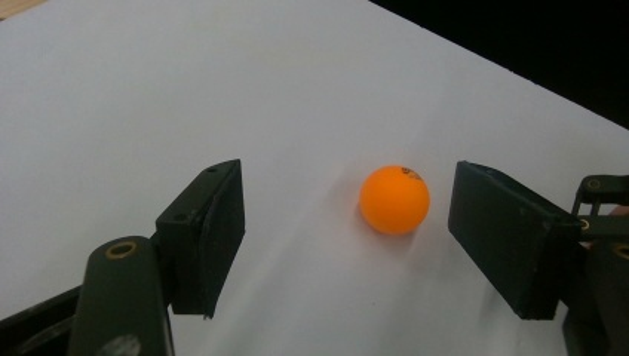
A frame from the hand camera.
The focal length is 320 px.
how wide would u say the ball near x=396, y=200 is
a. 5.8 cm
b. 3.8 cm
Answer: b
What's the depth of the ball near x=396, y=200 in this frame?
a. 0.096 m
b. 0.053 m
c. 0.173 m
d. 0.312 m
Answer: c
